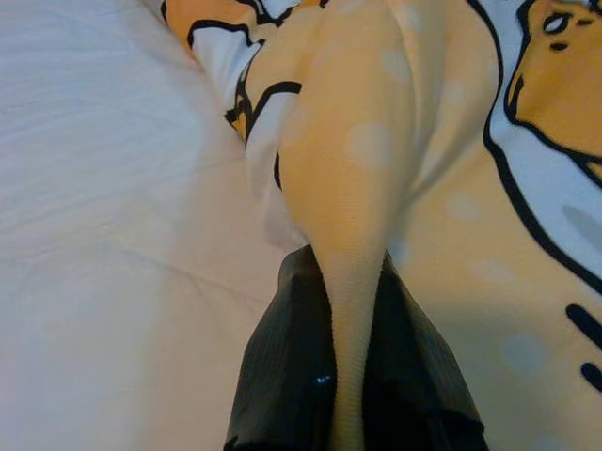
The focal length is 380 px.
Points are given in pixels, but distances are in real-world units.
A straight line from point 39,284 to point 538,383 would be 23.3 centimeters long.
Straight-line distance, point 193,84 to point 291,91: 19.5 centimeters.
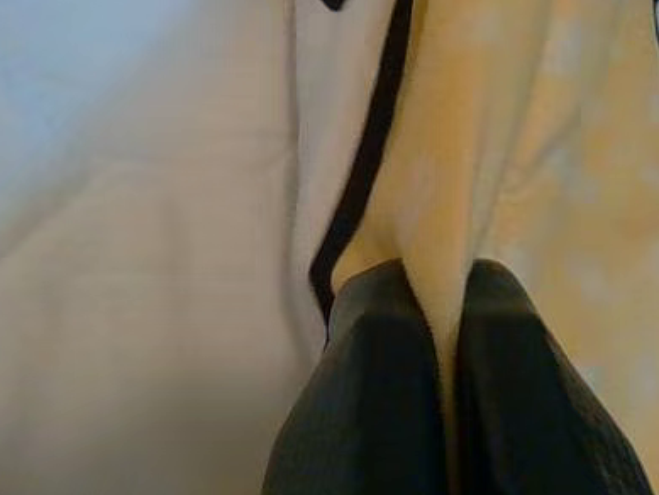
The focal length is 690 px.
A straight line from point 436,351 to point 566,270 would be 5.7 centimeters long.
Straight-line distance, point 210,338 to point 627,297: 8.2 centimeters.
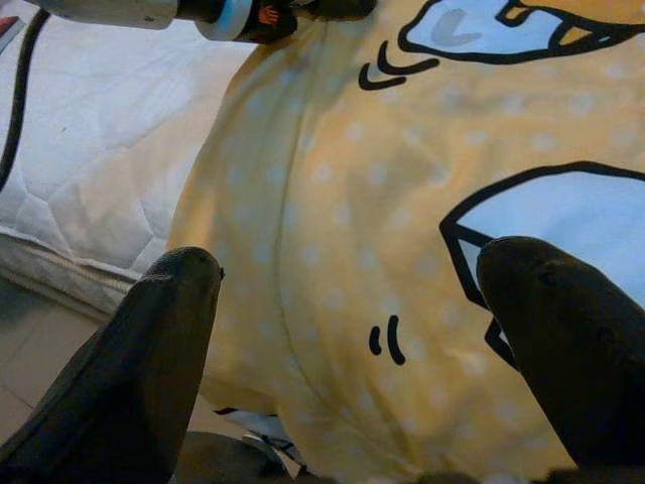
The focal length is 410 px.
A straight line from point 408,414 to point 468,355 would be 4.4 centimeters long.
Straight-line distance, point 520,178 to point 101,144: 39.1 centimeters.
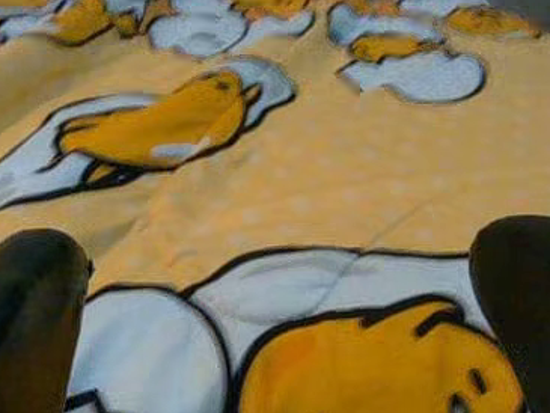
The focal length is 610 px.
A straight line from point 27,149 to point 36,86 would be 9.6 centimeters long.
Straight-line distance, point 94,45 to point 14,297: 50.6 centimeters.
